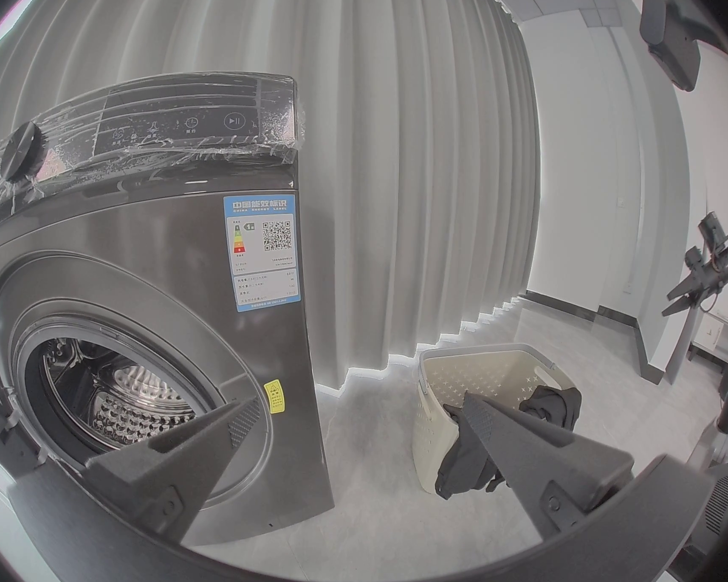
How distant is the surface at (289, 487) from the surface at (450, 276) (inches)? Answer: They're about 44.9 inches apart.
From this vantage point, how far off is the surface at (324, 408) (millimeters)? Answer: It's about 795 millimeters away.
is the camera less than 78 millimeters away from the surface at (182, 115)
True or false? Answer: false
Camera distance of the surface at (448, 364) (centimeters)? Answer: Its depth is about 58.8 centimeters.
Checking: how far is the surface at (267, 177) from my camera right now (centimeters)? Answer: Roughly 17.7 centimeters from the viewpoint.
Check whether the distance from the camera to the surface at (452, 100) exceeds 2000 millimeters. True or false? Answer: false
